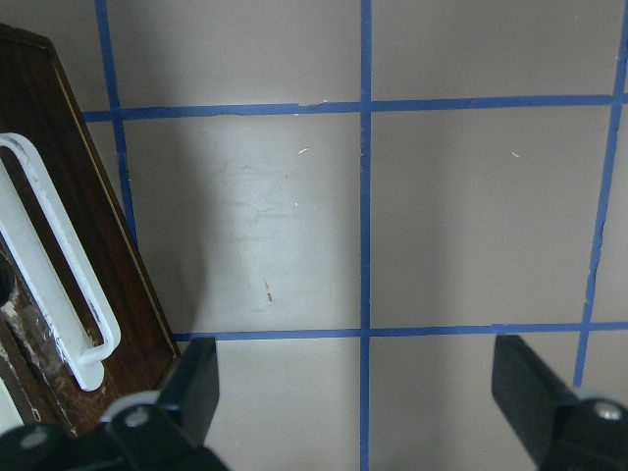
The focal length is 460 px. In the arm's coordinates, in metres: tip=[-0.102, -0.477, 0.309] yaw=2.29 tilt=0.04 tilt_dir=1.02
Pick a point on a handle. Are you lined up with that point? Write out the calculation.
Handle: at (83, 358)
Where the gripper would land: (336, 197)
Gap right in the picture ≈ -0.181 m
Gap up in the picture ≈ -0.082 m
Picture right, in the arm's axes = (cos(yaw), sin(yaw)) = (cos(2.29), sin(2.29)) = (-0.659, 0.752)
Picture up, in the arm's axes = (-sin(yaw), cos(yaw)) = (-0.752, -0.659)
Move = gap right × picture right + gap up × picture up = -0.181 × (-0.659, 0.752) + (-0.082) × (-0.752, -0.659) = (0.181, -0.082) m
New position = tip + move = (-0.102, -0.477) + (0.181, -0.082) = (0.079, -0.559) m
Length of the move = √(0.181² + (-0.082)²) = 0.199 m
Lined up (within 0.02 m)? 0.199 ≥ 0.02, so no
